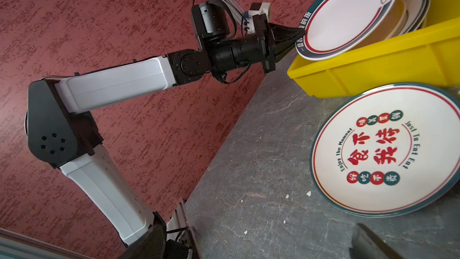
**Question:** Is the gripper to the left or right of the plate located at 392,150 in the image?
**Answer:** left

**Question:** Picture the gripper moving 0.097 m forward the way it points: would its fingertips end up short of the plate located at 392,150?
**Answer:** yes

